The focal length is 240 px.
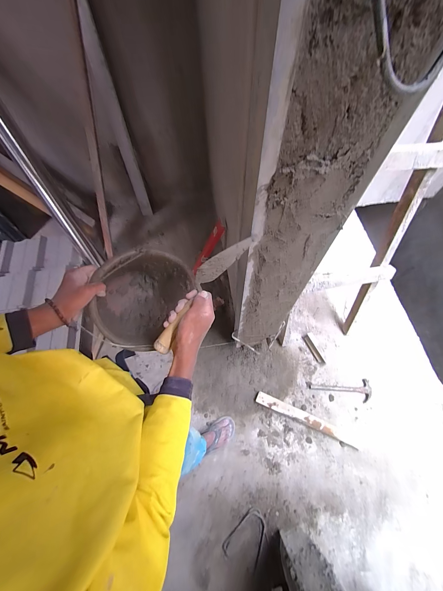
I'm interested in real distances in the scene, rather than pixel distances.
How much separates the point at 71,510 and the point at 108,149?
1.73m

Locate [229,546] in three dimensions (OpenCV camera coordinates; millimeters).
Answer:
(33, 1028, 940)

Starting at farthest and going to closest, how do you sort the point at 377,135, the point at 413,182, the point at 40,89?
the point at 40,89
the point at 413,182
the point at 377,135

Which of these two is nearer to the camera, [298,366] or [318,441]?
[318,441]

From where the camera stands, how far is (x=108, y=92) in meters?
1.21

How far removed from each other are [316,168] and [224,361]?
111.3cm

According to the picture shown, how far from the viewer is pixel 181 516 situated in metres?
1.03

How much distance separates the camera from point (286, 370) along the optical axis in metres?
1.28

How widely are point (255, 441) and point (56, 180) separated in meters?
1.82

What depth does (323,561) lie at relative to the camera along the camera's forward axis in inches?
27.84

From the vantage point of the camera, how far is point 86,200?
63.79 inches

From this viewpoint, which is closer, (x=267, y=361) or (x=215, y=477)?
(x=215, y=477)

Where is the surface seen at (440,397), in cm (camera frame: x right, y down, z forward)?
(114.6, 53.9, 119.8)

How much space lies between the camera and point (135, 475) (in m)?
0.30

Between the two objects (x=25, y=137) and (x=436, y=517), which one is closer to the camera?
(x=436, y=517)

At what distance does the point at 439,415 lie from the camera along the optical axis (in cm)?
116.0

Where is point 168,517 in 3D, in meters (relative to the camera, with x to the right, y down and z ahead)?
(-0.067, 0.282, 0.296)

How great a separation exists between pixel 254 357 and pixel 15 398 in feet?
3.75

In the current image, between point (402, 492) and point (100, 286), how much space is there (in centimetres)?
148.4

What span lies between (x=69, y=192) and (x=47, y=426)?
5.505 feet

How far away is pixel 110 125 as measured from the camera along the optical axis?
1.35 metres

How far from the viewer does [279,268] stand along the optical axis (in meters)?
0.59

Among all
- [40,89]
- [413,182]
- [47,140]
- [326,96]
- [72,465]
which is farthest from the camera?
[47,140]
